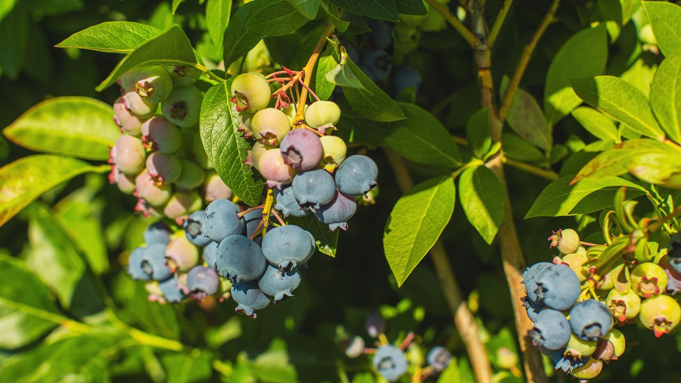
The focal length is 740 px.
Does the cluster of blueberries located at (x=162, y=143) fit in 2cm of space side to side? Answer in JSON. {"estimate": false}
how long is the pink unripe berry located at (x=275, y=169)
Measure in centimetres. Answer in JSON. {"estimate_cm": 1.1}
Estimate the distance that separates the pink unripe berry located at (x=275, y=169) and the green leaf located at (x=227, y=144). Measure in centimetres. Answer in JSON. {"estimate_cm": 2.3}
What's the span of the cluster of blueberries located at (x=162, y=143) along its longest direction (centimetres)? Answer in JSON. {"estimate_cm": 5.4}
